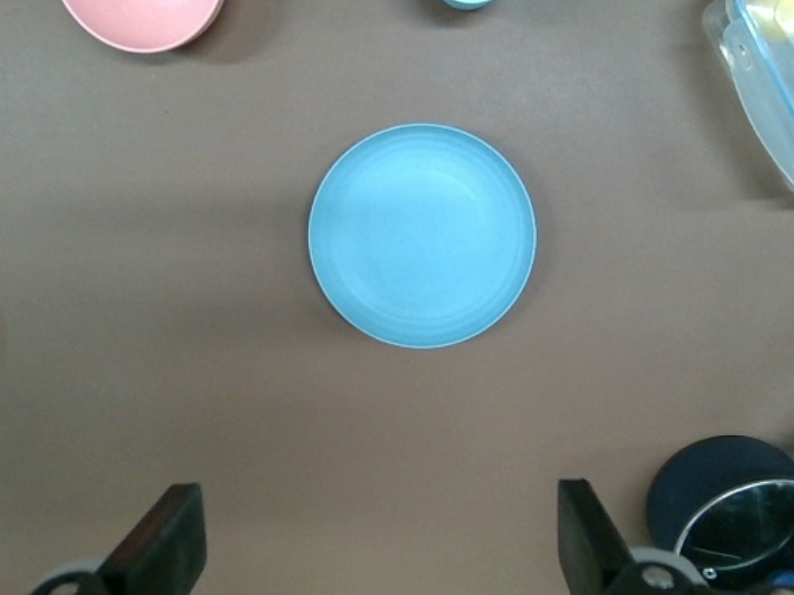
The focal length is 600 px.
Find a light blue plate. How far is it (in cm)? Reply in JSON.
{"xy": [422, 236], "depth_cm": 54.2}
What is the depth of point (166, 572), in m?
0.127
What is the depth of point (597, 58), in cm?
50.8
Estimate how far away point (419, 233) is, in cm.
54.1
